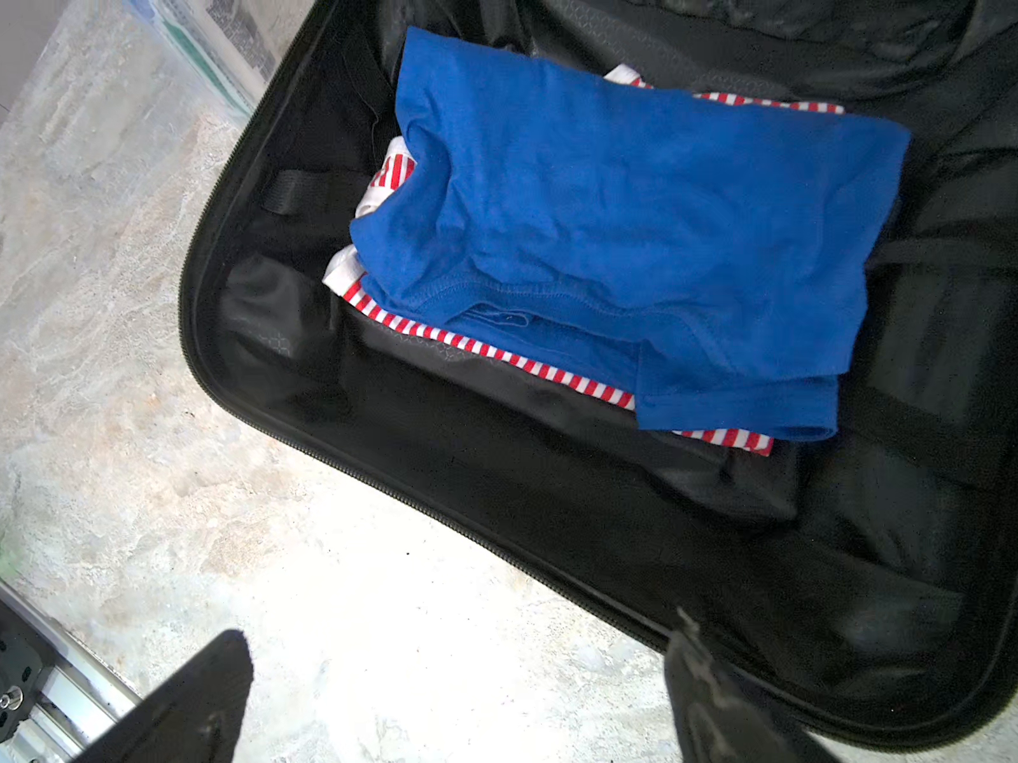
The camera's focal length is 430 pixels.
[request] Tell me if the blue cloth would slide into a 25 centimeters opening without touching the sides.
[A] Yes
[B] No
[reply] [A] Yes
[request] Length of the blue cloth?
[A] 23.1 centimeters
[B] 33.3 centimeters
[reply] [A] 23.1 centimeters
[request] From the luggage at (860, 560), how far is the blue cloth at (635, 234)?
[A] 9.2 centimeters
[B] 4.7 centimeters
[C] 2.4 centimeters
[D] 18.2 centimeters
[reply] [D] 18.2 centimeters
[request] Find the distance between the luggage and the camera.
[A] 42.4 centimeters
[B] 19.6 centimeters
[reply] [B] 19.6 centimeters
